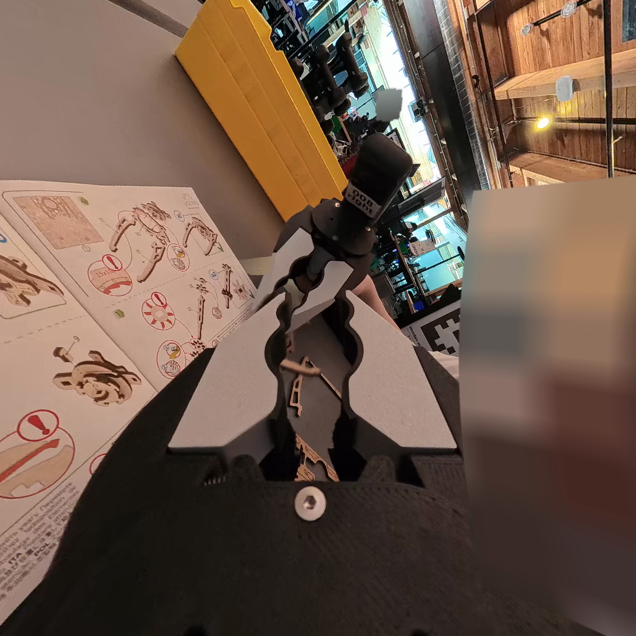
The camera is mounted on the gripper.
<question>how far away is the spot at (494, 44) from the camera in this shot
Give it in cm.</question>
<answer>About 444.6cm from the camera.</answer>
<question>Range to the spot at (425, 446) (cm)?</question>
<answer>Maybe 6.3cm.</answer>
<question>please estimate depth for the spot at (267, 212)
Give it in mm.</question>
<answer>I'd say 395mm.</answer>
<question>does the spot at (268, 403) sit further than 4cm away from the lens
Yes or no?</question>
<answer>yes</answer>
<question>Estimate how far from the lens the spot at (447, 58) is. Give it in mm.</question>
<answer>Maybe 4779mm.</answer>
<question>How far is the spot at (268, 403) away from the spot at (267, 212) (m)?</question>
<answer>~0.374m</answer>
